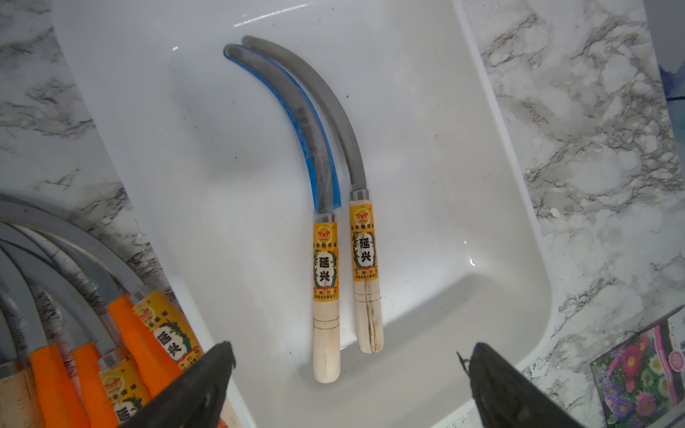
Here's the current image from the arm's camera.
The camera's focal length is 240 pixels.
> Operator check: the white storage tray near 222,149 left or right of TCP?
left
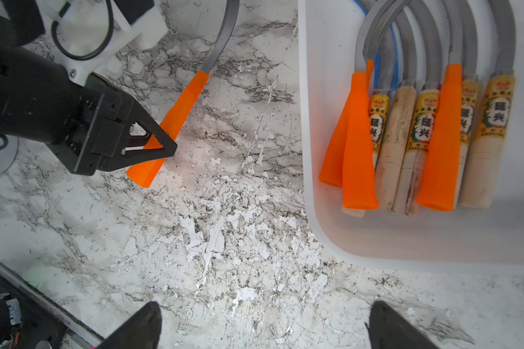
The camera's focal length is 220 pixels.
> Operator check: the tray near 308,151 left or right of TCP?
right
